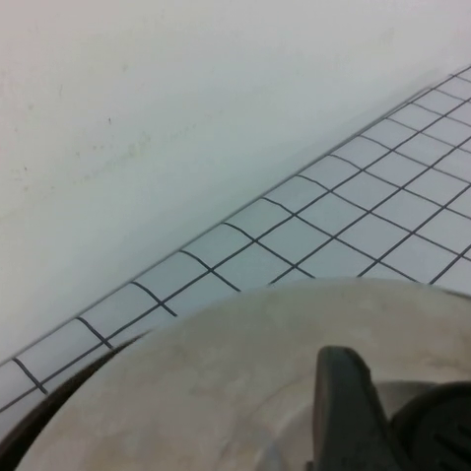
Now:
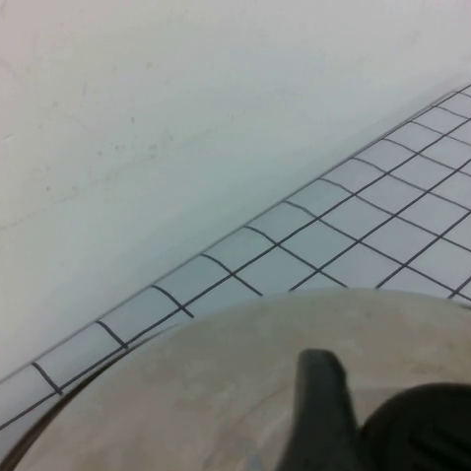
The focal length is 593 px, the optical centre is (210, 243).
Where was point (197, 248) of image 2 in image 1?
[176, 245]
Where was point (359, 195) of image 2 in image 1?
[334, 191]
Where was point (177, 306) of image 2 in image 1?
[157, 302]
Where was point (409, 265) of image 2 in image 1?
[382, 261]
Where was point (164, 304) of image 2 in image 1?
[143, 300]
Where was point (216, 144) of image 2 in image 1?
[194, 142]
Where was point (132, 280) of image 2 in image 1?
[112, 276]
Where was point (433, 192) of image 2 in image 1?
[407, 188]
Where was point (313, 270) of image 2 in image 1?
[290, 266]
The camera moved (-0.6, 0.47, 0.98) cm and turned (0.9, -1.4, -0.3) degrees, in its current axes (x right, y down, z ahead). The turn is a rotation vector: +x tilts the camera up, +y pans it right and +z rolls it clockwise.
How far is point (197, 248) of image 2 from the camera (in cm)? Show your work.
Same point in image 1: (176, 245)
Lens distortion: small
Corrected for the turn = (176, 245) rotated by (-0.9, 1.4, 0.3) degrees = (190, 254)
Parallax in x = 190 − 197 = -7 px, too small to triangulate
Estimated depth ≈ 50.3 cm
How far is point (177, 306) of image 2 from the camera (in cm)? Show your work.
Same point in image 1: (157, 302)
Lens distortion: small
Corrected for the turn = (157, 302) rotated by (-0.9, 1.4, 0.3) degrees = (171, 311)
Parallax in x = 171 − 177 = -6 px, too small to triangulate
Estimated depth ≈ 45.1 cm
